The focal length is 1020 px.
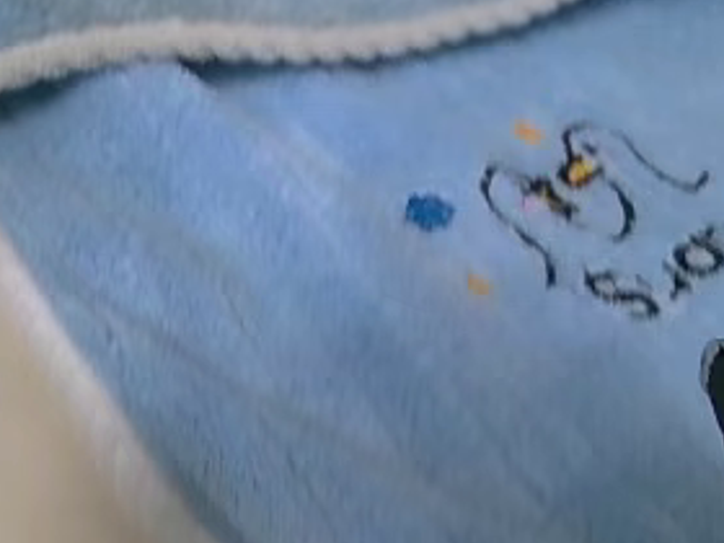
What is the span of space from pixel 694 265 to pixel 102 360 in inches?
4.44

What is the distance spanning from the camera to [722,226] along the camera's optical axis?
210 mm

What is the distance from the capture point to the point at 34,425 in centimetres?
15.1

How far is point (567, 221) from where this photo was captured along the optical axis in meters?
0.204

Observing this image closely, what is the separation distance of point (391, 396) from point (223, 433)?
0.028 metres

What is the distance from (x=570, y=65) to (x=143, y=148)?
103 millimetres

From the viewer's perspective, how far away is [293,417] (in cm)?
15.8

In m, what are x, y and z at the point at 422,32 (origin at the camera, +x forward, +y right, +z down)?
(0.239, 0.013, -0.054)

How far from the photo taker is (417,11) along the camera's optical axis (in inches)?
9.68

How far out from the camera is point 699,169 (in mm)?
223

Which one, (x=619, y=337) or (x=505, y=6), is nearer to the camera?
(x=619, y=337)

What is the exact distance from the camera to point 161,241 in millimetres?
182

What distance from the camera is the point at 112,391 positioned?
15.5 centimetres

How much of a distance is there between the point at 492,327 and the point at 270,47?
0.083 metres

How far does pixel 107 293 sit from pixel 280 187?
1.63 inches

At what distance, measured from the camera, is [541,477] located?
15.8 cm

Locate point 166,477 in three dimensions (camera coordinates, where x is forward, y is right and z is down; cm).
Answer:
(14.7, -2.9, 3.0)

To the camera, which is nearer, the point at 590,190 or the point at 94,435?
the point at 94,435

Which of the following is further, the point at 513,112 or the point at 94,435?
the point at 513,112

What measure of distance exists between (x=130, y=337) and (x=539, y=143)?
0.101 metres

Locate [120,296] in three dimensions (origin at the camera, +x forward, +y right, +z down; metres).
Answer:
(0.170, -0.041, 0.004)
